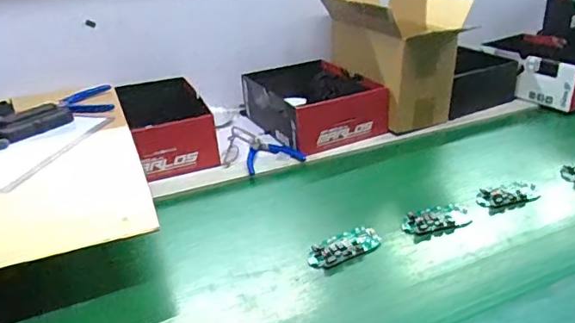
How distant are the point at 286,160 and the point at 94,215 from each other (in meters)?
0.33

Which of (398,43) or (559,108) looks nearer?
(398,43)

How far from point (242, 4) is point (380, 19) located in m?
0.28

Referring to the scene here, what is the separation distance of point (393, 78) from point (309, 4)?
11.76 inches

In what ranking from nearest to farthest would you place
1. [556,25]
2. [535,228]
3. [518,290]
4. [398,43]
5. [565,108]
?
[518,290], [535,228], [398,43], [565,108], [556,25]

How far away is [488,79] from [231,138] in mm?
531

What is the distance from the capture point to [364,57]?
899mm

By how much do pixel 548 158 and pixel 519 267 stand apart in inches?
10.47

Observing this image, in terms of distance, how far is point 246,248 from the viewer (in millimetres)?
648

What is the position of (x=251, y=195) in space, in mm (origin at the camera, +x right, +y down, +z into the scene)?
(-53, 52, 771)

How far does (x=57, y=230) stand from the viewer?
0.57 meters

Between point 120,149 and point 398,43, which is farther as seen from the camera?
point 398,43

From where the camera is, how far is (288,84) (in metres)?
1.02

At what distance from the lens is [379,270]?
0.60 m

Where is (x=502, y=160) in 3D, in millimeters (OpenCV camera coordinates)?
(356, -2, 819)

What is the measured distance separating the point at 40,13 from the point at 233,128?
36.1 centimetres

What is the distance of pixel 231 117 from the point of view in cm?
99.4

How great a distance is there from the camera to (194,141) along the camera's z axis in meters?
0.81

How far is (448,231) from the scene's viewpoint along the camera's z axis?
2.122ft

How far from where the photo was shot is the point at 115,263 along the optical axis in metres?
0.62

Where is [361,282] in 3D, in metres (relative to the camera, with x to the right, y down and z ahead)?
(0.086, 0.141, 0.580)

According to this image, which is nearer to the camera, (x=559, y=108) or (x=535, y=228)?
(x=535, y=228)

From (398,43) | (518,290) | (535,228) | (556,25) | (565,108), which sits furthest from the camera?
(556,25)
